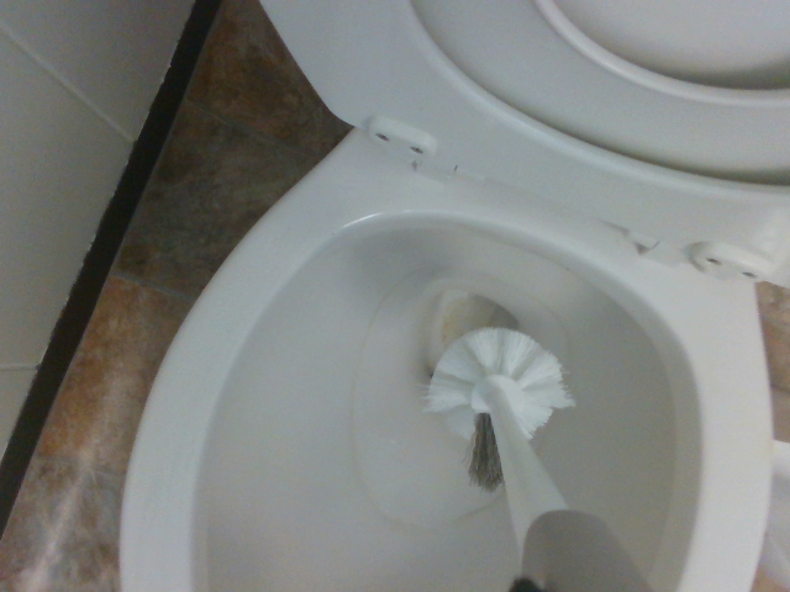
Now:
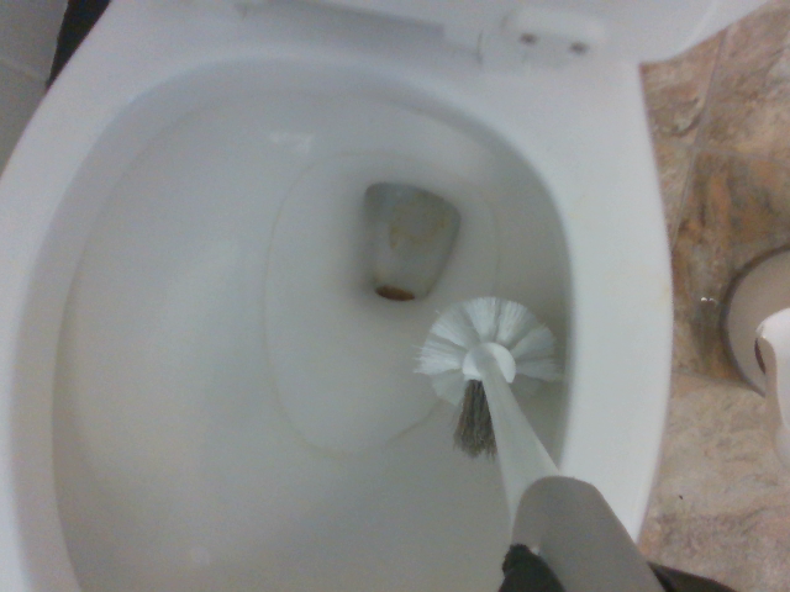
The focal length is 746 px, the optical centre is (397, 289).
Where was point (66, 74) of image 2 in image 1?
[298, 195]
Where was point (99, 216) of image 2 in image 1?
[286, 308]
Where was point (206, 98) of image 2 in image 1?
[403, 230]
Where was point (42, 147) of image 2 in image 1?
[267, 251]
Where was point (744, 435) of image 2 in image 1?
hidden
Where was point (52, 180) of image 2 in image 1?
[271, 280]
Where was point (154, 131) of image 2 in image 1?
[350, 248]
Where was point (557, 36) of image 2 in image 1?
[733, 262]
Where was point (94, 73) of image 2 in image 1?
[324, 199]
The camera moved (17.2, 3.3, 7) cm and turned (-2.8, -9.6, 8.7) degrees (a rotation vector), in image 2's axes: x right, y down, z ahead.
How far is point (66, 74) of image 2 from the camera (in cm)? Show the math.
Same point in image 1: (298, 195)
Lens distortion: small
With the camera's turn undone = (298, 195) rotated by (2.8, 9.6, -8.7) degrees = (407, 165)
Shift in x = 407 − 66 = 341 px
Pixels from centre = 407 − 397 = 10 px
Depth = (focal length × move right − pixels from centre × move ahead) ÷ shift = (746 × 17.2 − 10 × 7) ÷ 341 = (12831.2 − 70) ÷ 341 = 12761.2 ÷ 341 = 37.4 cm
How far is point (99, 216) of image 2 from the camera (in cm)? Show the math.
Same point in image 1: (286, 308)
Lens distortion: small
With the camera's turn undone = (286, 308) rotated by (2.8, 9.6, -8.7) degrees = (413, 279)
Shift in x = 413 − 99 = 314 px
Pixels from centre = 413 − 397 = 16 px
Depth = (focal length × move right − pixels from centre × move ahead) ÷ shift = (746 × 17.2 − 16 × 7) ÷ 314 = (12831.2 − 112) ÷ 314 = 12719.2 ÷ 314 = 40.5 cm
